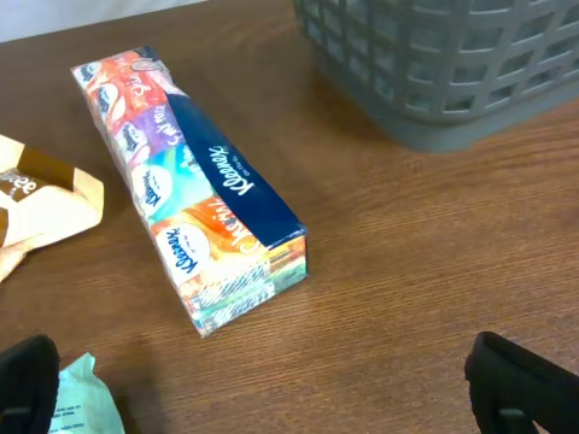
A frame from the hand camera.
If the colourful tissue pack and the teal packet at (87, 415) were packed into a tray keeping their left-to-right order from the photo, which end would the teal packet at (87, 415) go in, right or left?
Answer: Left.
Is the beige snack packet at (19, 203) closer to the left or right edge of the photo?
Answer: Left.
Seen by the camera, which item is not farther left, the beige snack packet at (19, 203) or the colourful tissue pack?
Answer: The colourful tissue pack.
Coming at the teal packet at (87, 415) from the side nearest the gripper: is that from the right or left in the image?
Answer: Right.
